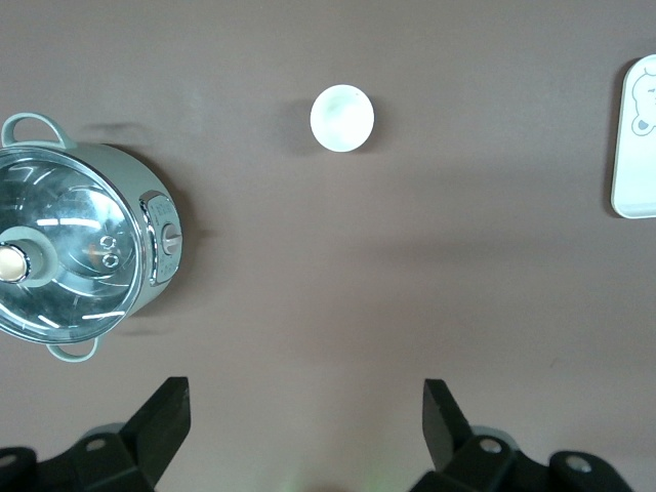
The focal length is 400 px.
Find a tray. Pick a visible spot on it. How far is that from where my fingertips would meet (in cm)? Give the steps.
Where the fingertips would meet: pixel (306, 400), depth ≈ 16.4 cm
Tray: pixel (638, 144), depth ≈ 56.1 cm
Forward = object depth − fingertip depth = 56.1 − 16.4 = 39.7 cm
Right of the fingertips ≈ 44.7 cm
Down from the fingertips ≈ -21.4 cm
Total distance = √(forward² + right² + down²) = √(39.7² + 44.7² + (-21.4)²) = 63.5 cm
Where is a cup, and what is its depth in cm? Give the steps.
Pixel: (342, 117)
Edges: (318, 142), (365, 95)
Span in pixels = √((365 − 318)² + (142 − 95)²) = 66 px
True span ≈ 8.0 cm
Distance from the camera = focal length × true span / span in pixels = 400 × 8.0 / 66 = 48.5 cm
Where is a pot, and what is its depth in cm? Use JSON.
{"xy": [77, 254], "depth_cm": 52.3}
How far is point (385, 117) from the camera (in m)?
0.558
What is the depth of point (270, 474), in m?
0.705
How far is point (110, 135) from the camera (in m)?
0.566
